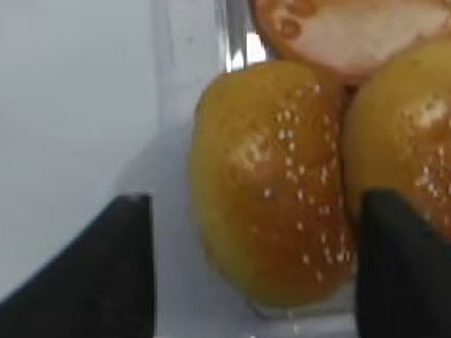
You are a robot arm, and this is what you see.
Input: How broad is the seeded bun?
Output: 0.053m
Input: I need the length of the seeded bun.
Output: 0.084m
Input: Please tell me the depth of the seeded bun as seen from the camera.
Output: 0.251m
